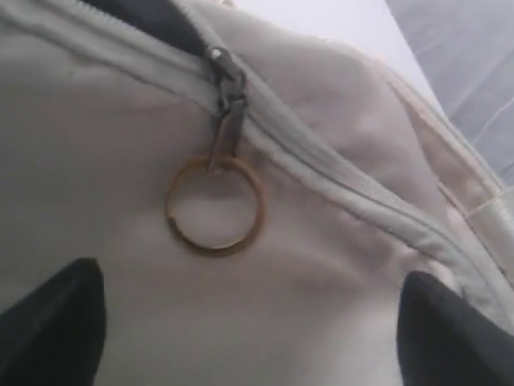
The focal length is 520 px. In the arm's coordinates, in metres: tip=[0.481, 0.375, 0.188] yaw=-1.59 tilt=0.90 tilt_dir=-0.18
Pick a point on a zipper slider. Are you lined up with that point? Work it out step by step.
Zipper slider: at (224, 77)
Spot straight below the gripper: (225, 335)
Error right in the image ≈ -0.011 m
Error up in the image ≈ 0.056 m
Image right, in the arm's axes = (cos(yaw), sin(yaw)) = (cos(-1.59), sin(-1.59)) = (-0.019, -1.000)
Image up, in the arm's axes = (-sin(yaw), cos(yaw)) = (1.000, -0.019)
Move = error right × image right + error up × image up = -0.011 × (-0.019, -1.000) + 0.056 × (1.000, -0.019) = (0.056, 0.010) m
New position = tip + move = (0.481, 0.375) + (0.056, 0.010) = (0.537, 0.385) m
Distance to move = √(0.056² + 0.010²) = 0.057 m
Lined up (within 0.02 m)? 0.057 ≥ 0.02, so no
